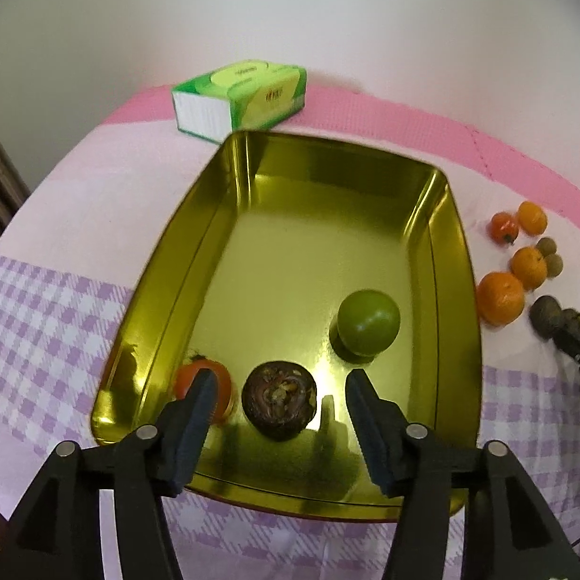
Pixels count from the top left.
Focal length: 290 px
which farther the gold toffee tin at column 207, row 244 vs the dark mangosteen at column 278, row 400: gold toffee tin
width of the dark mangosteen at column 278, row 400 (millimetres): 39
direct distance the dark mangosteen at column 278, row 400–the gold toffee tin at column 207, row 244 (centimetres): 12.5
